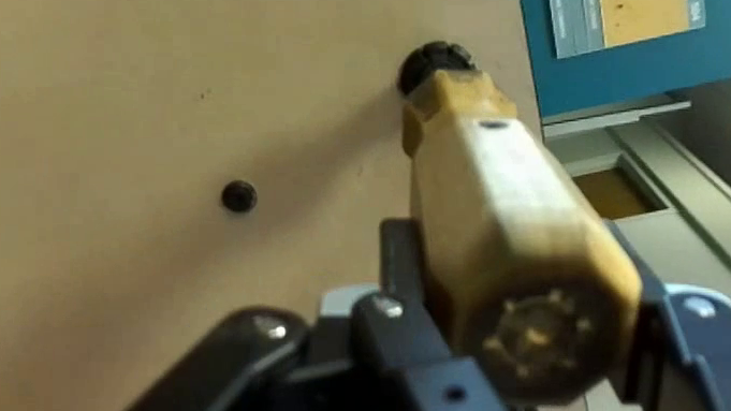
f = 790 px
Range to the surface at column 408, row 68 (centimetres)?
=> Roughly 27.8 cm.
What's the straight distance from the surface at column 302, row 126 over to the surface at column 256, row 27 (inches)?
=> Roughly 1.5 in.
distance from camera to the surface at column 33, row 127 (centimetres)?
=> Roughly 28.7 cm.
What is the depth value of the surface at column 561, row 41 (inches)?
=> Roughly 79.5 in.
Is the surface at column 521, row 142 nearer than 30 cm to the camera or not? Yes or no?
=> Yes.
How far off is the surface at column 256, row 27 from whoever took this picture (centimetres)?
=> Roughly 27.5 cm.
